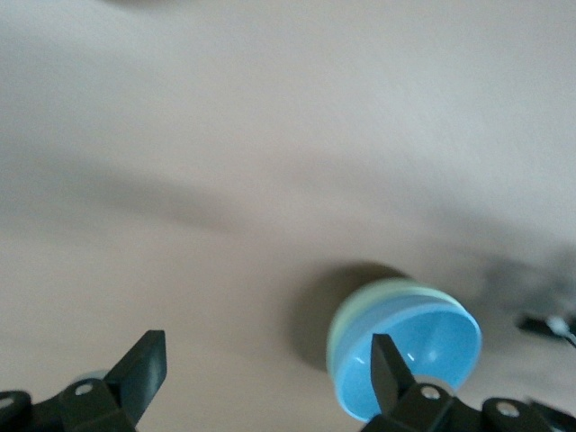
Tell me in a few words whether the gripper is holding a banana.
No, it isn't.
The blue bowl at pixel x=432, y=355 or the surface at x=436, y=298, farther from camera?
the blue bowl at pixel x=432, y=355
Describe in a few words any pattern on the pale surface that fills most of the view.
plain, with soft shadows
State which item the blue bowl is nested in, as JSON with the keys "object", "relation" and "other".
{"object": "blue bowl", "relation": "in", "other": "pale green bowl"}
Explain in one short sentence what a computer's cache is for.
A cache keeps frequently used data close at hand so it can be accessed faster.
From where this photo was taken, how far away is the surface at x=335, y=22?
259 mm
